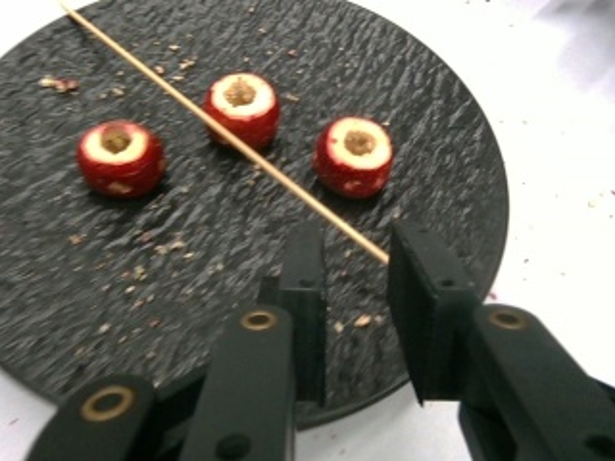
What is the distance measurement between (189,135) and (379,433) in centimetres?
13.5

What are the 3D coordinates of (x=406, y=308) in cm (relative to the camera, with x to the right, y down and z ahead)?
(2.1, 1.6, 8.7)

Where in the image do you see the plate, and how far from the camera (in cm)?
(29, 252), 13.6 cm

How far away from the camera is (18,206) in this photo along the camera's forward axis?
143 mm

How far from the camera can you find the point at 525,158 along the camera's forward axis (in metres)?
0.200

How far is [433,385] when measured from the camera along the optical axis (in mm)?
77

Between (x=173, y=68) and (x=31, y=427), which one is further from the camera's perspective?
(x=173, y=68)

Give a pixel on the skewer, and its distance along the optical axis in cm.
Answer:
(223,135), 16.2 cm

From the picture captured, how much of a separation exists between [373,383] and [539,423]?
2.96 inches

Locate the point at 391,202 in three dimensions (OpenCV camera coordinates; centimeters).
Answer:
(3.3, -1.1, 16.5)

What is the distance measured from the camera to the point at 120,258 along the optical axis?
143 millimetres

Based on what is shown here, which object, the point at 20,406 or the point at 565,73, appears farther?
the point at 565,73

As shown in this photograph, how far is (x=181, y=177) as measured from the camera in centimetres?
16.5

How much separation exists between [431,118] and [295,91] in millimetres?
64

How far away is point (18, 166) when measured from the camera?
5.94 inches

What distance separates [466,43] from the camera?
0.793 feet

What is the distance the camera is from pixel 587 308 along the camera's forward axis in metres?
0.163

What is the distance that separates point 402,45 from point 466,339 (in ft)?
0.555

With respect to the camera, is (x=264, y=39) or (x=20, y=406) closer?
(x=20, y=406)

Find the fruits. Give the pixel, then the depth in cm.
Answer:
(123, 156), 14.5 cm
